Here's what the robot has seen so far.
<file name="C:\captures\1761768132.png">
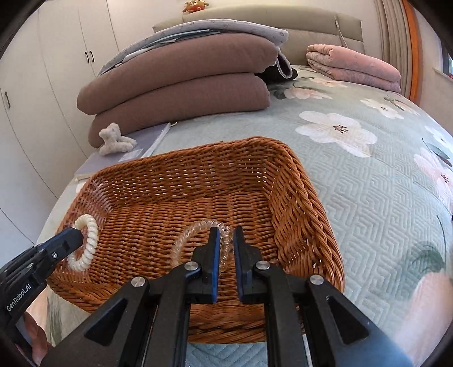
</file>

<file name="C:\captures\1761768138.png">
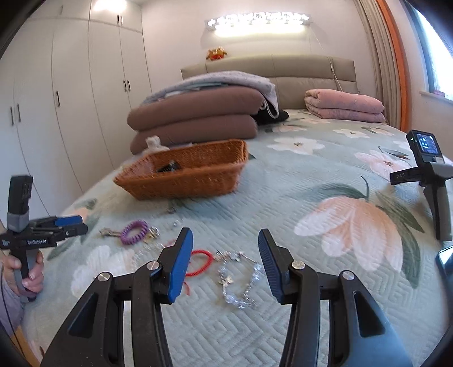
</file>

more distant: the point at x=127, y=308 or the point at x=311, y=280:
point at x=127, y=308
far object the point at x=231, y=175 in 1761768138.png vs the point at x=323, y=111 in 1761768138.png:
point at x=323, y=111 in 1761768138.png
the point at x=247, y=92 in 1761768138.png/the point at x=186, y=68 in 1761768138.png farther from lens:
point at x=186, y=68 in 1761768138.png
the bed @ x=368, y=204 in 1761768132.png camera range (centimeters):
16.8
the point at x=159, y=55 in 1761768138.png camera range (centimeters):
156.5
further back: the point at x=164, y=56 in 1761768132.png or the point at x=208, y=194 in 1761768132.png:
point at x=164, y=56 in 1761768132.png
